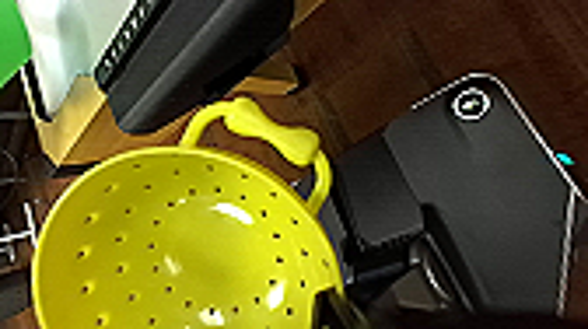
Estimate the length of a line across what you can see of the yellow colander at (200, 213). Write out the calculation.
True span ~ 12.2 cm
Edges: (54, 213), (316, 213)
Span in pixels = 316 - 54 = 262 px
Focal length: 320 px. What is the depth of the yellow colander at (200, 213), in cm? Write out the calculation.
Distance = focal length * true span / span in pixels = 320 * 12.2 / 262 = 14.9 cm
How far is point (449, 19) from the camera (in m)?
0.807
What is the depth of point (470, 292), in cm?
57.8
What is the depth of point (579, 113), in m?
0.683
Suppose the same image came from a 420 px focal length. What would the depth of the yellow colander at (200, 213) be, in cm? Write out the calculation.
Distance = focal length * true span / span in pixels = 420 * 12.2 / 262 = 19.6 cm
